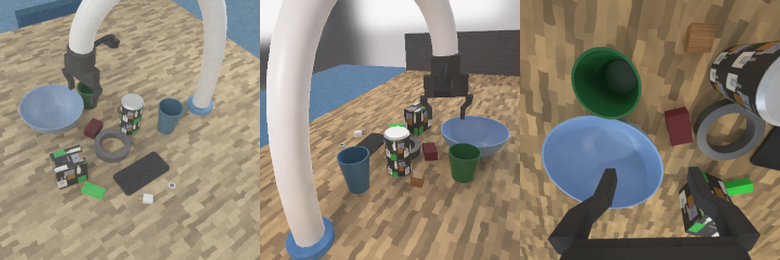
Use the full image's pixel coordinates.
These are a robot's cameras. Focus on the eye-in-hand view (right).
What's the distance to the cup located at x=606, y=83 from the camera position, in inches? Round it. ~9in
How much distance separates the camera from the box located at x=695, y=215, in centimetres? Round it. ~26cm
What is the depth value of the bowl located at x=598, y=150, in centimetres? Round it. ~29cm
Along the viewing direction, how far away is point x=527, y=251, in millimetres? ~513mm
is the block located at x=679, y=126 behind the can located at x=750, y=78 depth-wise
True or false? True
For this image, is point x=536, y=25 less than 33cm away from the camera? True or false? True
